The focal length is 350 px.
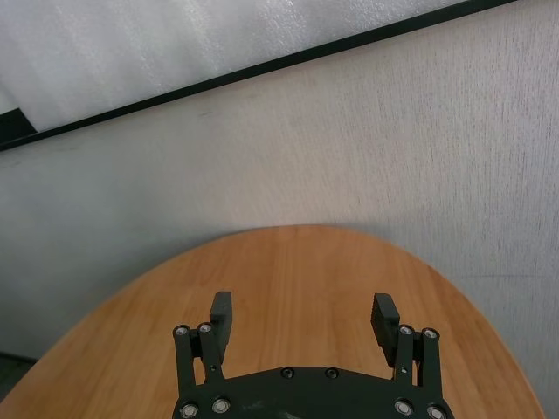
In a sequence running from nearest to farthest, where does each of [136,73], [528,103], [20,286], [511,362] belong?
[511,362] < [528,103] < [136,73] < [20,286]

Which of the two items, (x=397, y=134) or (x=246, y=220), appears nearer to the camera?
(x=397, y=134)

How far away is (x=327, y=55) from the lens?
380 mm

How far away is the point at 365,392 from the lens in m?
0.107

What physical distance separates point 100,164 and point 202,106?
26.2cm

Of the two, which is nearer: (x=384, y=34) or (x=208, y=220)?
(x=384, y=34)

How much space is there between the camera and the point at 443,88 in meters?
0.362

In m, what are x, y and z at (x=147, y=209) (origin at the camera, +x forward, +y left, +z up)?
(0.648, 0.249, 0.005)

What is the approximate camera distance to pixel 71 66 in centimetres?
47.3

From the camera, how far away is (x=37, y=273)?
1008mm

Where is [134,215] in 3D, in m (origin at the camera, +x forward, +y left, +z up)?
(0.673, 0.285, -0.007)

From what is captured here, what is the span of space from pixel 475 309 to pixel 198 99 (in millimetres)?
411

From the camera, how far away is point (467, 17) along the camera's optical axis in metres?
0.319

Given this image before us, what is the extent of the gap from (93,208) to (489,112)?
2.306 ft

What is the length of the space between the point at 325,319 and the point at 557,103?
322 millimetres

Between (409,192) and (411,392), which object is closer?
(411,392)

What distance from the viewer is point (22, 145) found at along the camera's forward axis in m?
0.625

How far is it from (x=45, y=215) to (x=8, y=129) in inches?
9.02

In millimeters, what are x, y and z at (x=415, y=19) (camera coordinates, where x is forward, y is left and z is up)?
(308, -123, 173)

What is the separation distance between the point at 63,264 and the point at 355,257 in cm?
82.1

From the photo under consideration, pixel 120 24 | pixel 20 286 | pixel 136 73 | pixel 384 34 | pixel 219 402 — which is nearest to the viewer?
pixel 219 402

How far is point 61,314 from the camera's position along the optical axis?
1150 mm

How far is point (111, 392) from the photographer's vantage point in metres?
0.398
